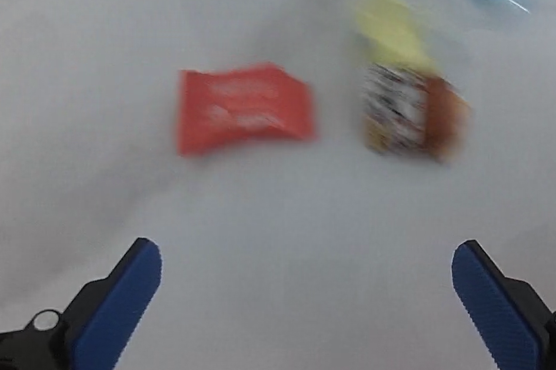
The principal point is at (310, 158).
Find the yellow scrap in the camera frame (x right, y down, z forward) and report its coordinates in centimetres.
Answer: [5.3, -7.4, 21.2]
